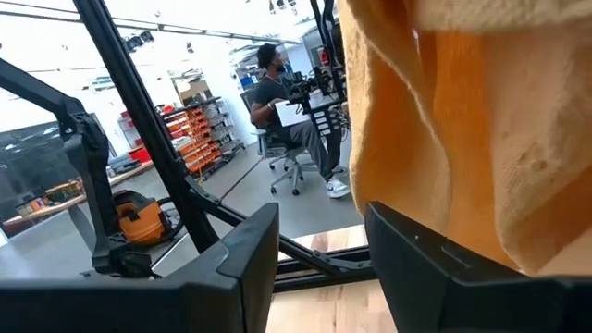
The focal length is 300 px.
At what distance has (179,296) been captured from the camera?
0.03 meters

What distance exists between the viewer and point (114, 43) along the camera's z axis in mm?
464

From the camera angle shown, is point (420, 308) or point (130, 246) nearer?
point (420, 308)

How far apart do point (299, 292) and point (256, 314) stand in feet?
1.64

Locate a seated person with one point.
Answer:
(269, 91)

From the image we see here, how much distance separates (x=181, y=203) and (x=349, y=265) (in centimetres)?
31.7

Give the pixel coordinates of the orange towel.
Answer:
(472, 121)

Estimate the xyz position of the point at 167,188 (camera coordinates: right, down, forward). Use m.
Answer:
(-0.227, 0.038, 0.531)

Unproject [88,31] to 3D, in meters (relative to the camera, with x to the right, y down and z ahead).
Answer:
(-0.324, -0.211, 0.462)

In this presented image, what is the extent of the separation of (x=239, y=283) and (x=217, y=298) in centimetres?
1.2

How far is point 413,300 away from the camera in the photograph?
0.07m

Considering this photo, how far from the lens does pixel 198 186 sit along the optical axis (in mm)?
551

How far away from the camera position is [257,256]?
69 millimetres

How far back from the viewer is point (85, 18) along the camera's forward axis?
1.487ft

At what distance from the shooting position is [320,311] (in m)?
0.48

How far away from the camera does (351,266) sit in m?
0.51

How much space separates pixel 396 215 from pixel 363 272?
1.480ft

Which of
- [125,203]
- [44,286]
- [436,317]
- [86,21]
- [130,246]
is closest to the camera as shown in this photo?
[44,286]
